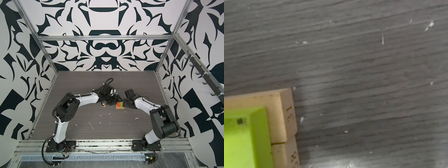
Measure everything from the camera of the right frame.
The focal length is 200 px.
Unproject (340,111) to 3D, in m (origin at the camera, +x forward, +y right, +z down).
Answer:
(0.117, 0.003, 0.014)

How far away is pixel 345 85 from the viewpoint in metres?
0.114

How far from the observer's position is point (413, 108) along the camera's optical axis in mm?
107

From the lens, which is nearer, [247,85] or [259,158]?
[259,158]

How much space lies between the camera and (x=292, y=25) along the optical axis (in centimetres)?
11.5

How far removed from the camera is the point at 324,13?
110 millimetres

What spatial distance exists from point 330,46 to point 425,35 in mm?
51

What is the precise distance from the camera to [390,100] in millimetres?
110

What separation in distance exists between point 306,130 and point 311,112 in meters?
0.010

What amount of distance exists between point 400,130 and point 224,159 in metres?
0.086

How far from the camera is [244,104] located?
0.113m

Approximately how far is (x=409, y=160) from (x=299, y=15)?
97mm

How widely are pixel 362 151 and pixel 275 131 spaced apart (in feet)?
0.157

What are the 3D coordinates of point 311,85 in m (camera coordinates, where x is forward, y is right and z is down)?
(0.118, -0.013, 0.000)

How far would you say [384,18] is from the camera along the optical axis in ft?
0.339

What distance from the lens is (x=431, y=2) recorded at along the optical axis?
9.7 centimetres

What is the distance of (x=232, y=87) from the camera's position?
129 millimetres

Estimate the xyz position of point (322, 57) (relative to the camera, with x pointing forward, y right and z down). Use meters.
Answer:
(0.114, -0.007, -0.014)

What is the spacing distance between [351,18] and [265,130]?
68 mm
